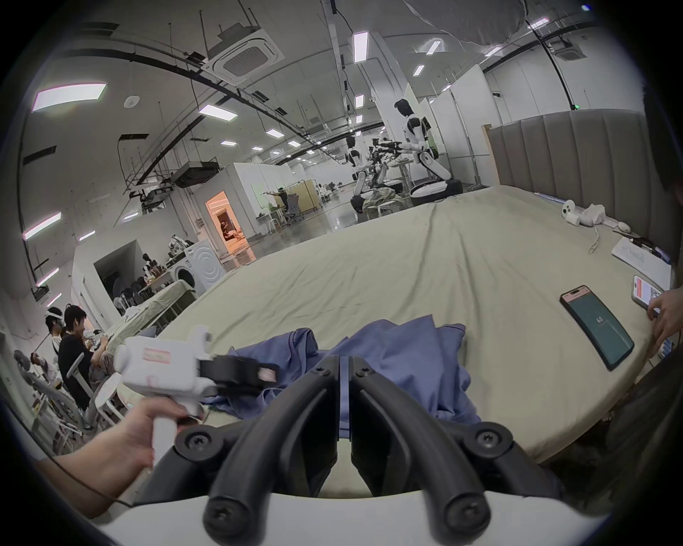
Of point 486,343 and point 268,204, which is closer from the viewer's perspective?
point 486,343

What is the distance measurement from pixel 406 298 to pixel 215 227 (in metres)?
8.647

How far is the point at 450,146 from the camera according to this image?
3.054m

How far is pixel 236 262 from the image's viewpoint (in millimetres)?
4847

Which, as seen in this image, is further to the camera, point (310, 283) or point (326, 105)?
point (326, 105)

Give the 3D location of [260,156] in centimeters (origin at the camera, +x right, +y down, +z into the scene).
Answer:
(-344.5, -499.8, 726.6)

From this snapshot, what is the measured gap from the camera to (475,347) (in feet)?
0.747

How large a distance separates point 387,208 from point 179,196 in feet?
26.622

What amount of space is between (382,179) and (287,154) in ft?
16.128

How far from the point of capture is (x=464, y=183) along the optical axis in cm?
319.6

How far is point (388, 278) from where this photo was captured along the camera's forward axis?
1.565 ft

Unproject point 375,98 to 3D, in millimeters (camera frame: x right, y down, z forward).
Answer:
(1016, -5239, 4529)

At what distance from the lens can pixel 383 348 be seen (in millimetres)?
243

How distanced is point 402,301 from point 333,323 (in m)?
0.144

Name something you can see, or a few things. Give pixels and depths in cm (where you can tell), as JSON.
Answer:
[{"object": "padded headboard", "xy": [568, 148]}, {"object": "shirt", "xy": [406, 355], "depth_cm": 21.5}, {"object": "white controller", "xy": [571, 213]}]

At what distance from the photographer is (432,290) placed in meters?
0.374

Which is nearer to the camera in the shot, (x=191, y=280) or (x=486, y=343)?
(x=486, y=343)

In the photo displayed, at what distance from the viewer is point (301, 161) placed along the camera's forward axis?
24.078 feet
